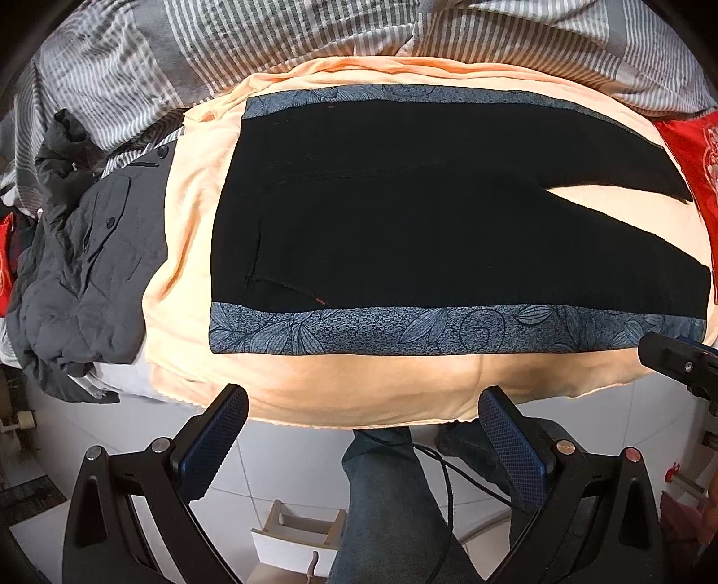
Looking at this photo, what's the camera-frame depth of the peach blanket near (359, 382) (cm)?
~29.6 centimeters.
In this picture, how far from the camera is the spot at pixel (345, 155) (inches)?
~11.3 inches.
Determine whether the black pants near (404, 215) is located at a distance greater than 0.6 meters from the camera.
No.
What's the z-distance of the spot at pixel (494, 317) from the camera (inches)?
~9.8 inches.
